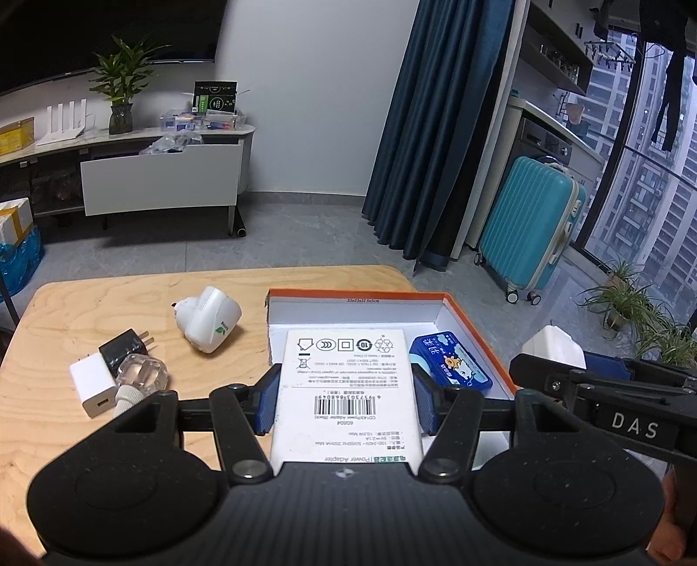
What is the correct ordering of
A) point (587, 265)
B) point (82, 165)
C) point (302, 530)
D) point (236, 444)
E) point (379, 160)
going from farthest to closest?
1. point (587, 265)
2. point (379, 160)
3. point (82, 165)
4. point (236, 444)
5. point (302, 530)

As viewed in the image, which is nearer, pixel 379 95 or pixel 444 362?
pixel 444 362

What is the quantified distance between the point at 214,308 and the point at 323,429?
9.09 inches

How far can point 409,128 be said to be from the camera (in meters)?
1.280

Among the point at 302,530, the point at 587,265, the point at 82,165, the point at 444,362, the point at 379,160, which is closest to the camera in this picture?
the point at 302,530

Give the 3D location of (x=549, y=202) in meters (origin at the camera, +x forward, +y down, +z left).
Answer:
(1.085, -0.377, -0.825)

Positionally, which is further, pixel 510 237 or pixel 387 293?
pixel 510 237

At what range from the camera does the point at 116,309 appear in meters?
0.327

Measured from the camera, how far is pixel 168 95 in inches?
43.04

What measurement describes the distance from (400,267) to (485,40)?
102.9cm

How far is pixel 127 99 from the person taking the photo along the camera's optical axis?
2.876 feet

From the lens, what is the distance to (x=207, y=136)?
100.4cm

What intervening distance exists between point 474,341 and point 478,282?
1.188 metres

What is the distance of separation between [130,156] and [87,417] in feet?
3.256

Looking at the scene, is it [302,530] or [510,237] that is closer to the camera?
[302,530]

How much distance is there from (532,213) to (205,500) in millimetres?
1449

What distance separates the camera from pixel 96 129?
3.232ft

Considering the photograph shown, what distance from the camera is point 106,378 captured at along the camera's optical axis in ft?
0.738

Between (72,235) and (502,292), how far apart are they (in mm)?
2017

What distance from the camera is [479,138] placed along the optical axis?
42.58 inches

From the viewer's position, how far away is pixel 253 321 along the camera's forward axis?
368mm

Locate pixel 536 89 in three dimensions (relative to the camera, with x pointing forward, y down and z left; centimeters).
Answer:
(176.4, -156.7, -144.4)

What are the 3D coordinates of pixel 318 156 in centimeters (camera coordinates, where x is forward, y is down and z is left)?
(158.7, -72.9, 14.2)
